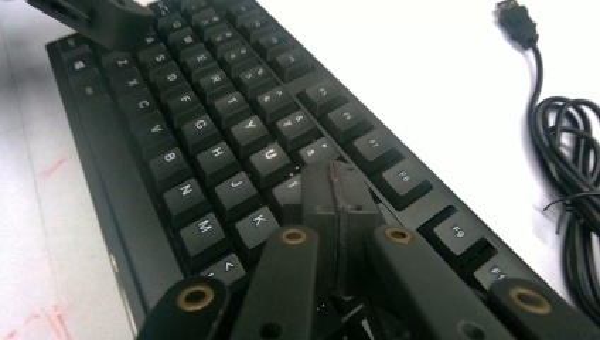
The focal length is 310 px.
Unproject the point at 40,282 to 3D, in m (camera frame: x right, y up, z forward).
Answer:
(-0.108, -0.047, 0.127)

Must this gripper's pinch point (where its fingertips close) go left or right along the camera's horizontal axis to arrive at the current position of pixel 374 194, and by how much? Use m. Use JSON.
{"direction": "right", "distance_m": 0.022}

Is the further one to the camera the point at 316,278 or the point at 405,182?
the point at 405,182

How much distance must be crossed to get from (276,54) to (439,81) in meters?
0.10

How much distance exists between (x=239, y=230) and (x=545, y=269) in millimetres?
127

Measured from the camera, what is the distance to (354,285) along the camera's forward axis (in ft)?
0.26

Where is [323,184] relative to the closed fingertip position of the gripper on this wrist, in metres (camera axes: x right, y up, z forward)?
(-0.002, 0.002, -0.023)

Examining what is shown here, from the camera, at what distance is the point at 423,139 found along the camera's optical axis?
0.531ft

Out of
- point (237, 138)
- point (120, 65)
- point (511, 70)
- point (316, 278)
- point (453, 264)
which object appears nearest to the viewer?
point (316, 278)

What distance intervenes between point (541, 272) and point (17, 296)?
215 millimetres

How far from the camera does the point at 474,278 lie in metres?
0.10

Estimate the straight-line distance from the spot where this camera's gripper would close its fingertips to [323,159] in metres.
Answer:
0.02

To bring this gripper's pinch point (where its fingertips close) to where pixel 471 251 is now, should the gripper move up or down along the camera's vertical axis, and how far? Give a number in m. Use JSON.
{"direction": "down", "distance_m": 0.023}

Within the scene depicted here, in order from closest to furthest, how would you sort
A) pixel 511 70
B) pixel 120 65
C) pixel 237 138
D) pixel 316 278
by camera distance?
pixel 316 278, pixel 237 138, pixel 120 65, pixel 511 70

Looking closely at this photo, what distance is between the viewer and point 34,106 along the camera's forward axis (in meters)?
0.18

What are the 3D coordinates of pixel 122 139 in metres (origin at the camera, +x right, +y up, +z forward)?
(-0.083, 0.014, 0.143)

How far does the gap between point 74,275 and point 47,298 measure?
1.2cm

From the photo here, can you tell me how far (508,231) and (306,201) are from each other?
108mm

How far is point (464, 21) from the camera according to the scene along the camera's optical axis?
8.38 inches

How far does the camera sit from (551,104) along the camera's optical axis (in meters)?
0.16

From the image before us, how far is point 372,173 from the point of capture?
5.06 inches

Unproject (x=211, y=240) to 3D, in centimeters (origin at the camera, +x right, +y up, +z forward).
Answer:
(-3.3, -2.6, 11.5)

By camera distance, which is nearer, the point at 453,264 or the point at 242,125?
the point at 453,264

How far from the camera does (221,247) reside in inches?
4.47

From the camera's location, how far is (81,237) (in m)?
0.14

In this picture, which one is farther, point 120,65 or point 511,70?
point 511,70
